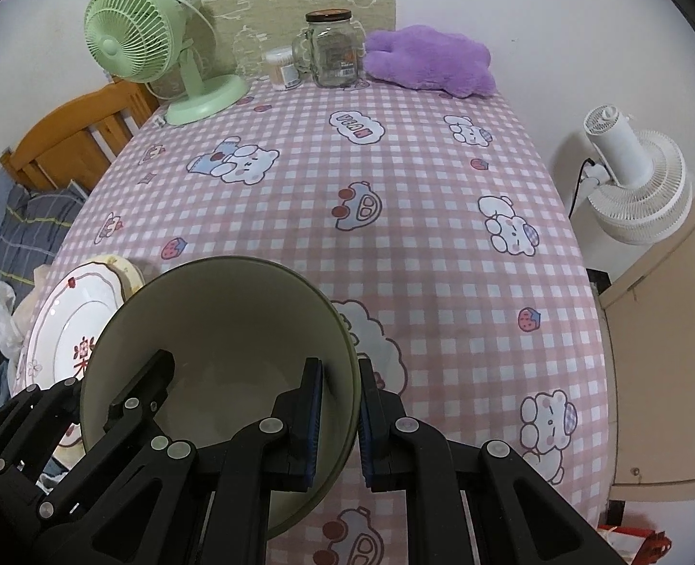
> By what amount is the spot at (475, 99) deeper than the spot at (212, 180)? No need to be exact. Reply in plain English.
0.08 m farther.
> Judging from the image, how far is the spot at (520, 364) from the spot at (244, 130)? No need to be exact. Reply in plain English.
Around 0.44 m, point to point.
> If you measured straight from the spot at (475, 99) to the spot at (118, 174) with a ruler, what would you get? No need to be exact. Reply in plain English.
The distance is about 0.62 m.
> depth of the spot at (407, 67)
No need to be exact. Reply in plain English.
Its depth is about 0.38 m.
> Pick the nearer of the spot at (287, 450) and the spot at (520, 364). Reply in plain English.
The spot at (287, 450) is closer to the camera.
